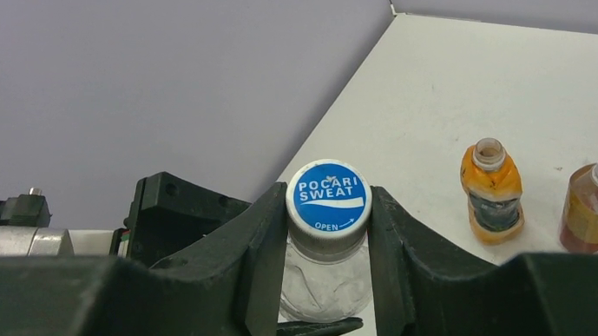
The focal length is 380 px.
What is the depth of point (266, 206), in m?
0.116
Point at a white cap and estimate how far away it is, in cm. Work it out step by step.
Position in the image: (328, 189)
Edges: (322, 261), (332, 160)
Apparent size = sqrt((332 - 322)^2 + (261 - 160)^2) = 101 px
Actual size: about 3.5 cm
Depth = focal length * actual size / apparent size = 380 * 3.5 / 101 = 13.2 cm
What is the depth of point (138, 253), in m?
0.186
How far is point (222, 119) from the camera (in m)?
0.632
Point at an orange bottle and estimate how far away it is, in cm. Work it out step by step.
Position in the image: (489, 174)
Edges: (467, 196), (521, 184)
Apparent size = sqrt((521 - 467)^2 + (196 - 184)^2) = 55 px
Actual size: about 5.7 cm
Depth = focal length * actual size / apparent size = 380 * 5.7 / 55 = 39.4 cm
